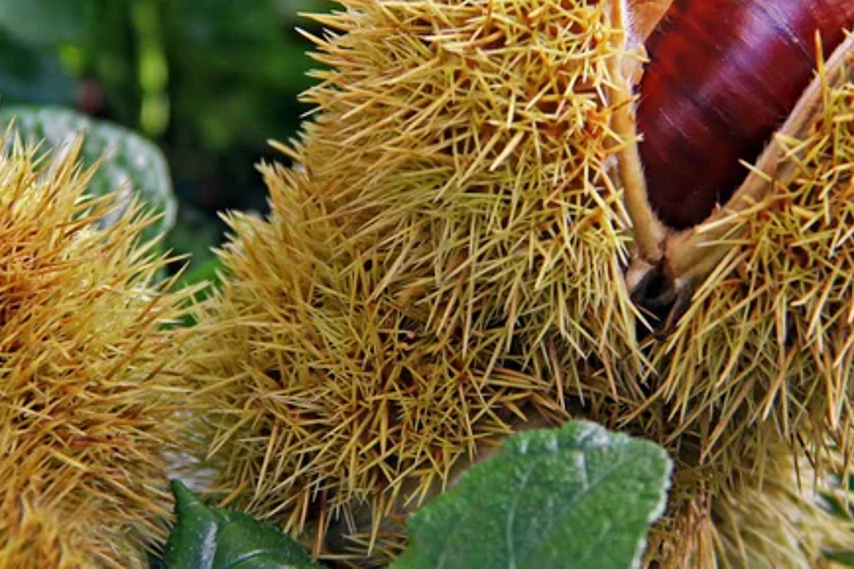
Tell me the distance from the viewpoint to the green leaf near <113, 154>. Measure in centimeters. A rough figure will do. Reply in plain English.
The depth of the green leaf near <113, 154> is 20 centimeters.
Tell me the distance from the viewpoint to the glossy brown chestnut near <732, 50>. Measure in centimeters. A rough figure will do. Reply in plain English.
The depth of the glossy brown chestnut near <732, 50> is 15 centimeters.
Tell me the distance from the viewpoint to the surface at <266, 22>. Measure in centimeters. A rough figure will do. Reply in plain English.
The depth of the surface at <266, 22> is 26 centimeters.
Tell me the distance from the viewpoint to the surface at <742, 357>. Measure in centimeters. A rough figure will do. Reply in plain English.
The depth of the surface at <742, 357> is 14 centimeters.
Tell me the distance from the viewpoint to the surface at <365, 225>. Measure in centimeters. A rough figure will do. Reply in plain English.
The depth of the surface at <365, 225> is 15 centimeters.
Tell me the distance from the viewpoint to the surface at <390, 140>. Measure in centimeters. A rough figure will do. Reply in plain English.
The depth of the surface at <390, 140> is 15 centimeters.
